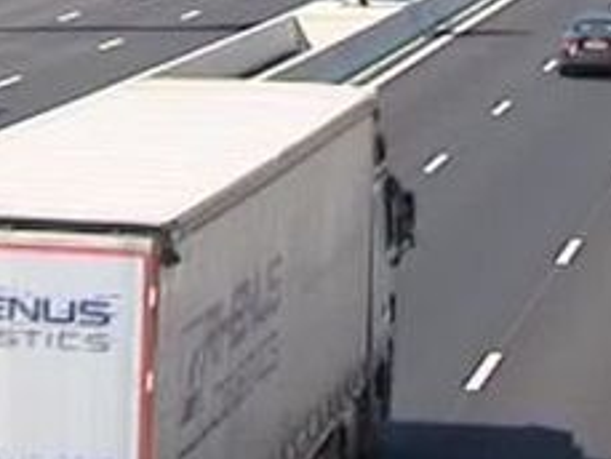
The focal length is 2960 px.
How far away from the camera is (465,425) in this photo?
928 inches

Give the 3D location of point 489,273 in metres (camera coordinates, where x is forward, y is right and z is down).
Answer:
(31.34, 1.95, 0.47)

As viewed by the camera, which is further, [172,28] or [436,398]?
[172,28]

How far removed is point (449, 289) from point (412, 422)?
6.67 metres

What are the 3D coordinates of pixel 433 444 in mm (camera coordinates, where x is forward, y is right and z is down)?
(22896, 989, 1658)

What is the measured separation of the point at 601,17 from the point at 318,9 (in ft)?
20.6

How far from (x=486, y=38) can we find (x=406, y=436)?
38.5 metres

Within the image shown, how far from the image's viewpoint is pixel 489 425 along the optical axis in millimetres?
23570

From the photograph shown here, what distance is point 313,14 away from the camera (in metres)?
56.9

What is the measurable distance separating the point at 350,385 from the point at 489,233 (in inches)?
572

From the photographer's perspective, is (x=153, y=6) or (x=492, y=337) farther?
(x=153, y=6)

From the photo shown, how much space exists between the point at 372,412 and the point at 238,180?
20.7 ft

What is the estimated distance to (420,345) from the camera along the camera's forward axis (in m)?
27.1

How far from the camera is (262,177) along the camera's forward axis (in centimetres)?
1611

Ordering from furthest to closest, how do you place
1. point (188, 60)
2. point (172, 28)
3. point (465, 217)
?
1. point (172, 28)
2. point (188, 60)
3. point (465, 217)

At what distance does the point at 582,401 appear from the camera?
24465 millimetres

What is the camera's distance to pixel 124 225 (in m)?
13.5

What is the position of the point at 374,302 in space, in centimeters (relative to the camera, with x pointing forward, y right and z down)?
(2109, 49, 52)

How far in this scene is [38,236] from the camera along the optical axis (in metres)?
13.5

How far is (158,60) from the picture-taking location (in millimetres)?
54721

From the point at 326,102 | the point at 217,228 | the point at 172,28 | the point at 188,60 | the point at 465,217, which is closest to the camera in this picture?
the point at 217,228

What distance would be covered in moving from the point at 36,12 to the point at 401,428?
4603 centimetres

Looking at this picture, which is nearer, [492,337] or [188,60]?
[492,337]
